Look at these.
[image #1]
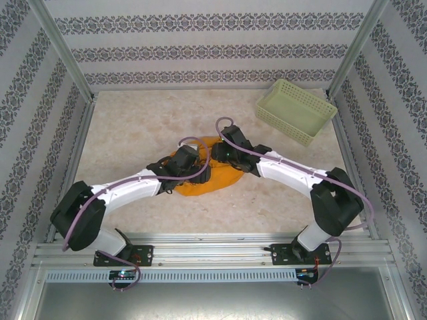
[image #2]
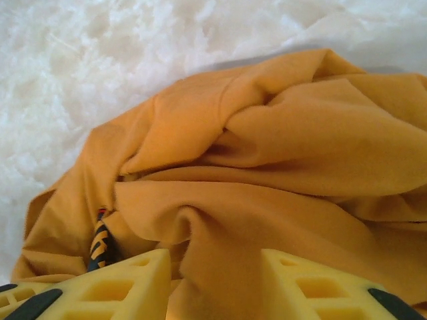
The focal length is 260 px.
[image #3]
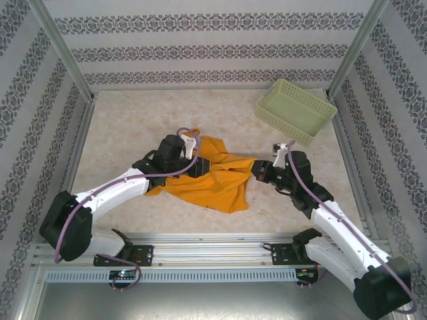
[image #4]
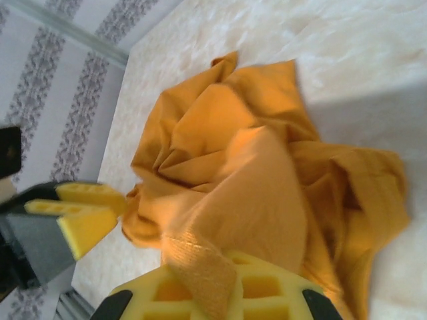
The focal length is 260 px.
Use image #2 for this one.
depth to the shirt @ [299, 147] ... 14.2 cm
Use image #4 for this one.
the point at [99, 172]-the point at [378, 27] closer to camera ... the point at [378, 27]
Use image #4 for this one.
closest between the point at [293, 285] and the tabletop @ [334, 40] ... the point at [293, 285]
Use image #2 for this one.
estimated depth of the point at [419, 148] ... 12.7 cm
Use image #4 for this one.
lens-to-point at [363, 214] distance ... 20.1 cm
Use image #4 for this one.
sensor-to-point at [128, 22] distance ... 72.6 cm
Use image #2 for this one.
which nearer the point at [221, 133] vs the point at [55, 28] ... the point at [221, 133]
